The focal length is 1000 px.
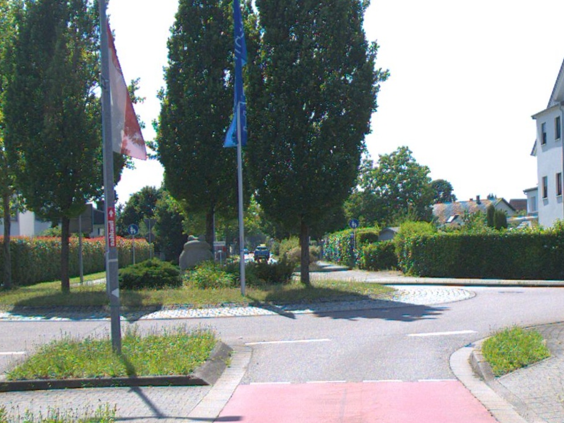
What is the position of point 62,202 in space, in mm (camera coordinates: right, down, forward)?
(-6145, -235, 28791)

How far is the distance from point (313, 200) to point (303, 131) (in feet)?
5.96

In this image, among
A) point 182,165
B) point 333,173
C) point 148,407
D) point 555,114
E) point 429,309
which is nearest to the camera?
point 148,407

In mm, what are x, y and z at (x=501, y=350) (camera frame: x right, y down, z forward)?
(3029, 1818, 13555)

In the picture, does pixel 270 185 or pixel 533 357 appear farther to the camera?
pixel 270 185

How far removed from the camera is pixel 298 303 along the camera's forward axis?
25.4 metres

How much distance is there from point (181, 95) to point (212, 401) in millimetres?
24963

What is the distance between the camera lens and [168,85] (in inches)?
1376

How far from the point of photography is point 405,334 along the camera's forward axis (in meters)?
18.2

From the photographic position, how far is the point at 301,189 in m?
27.6

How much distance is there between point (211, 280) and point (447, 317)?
9.19 meters

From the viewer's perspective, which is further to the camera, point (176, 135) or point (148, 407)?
point (176, 135)

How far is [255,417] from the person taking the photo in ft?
32.1

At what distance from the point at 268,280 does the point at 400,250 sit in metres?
24.4

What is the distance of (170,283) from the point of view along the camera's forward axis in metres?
28.9

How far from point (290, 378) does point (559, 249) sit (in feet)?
105

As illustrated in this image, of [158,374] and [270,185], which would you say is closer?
[158,374]

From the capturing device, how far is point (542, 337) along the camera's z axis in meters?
15.8

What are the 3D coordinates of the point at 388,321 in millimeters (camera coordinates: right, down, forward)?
(2215, 2182, 20635)

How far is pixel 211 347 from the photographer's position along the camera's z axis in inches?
599

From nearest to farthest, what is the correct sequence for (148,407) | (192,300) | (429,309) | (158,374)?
(148,407) → (158,374) → (429,309) → (192,300)

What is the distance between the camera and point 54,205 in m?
29.0

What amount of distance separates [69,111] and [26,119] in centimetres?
126
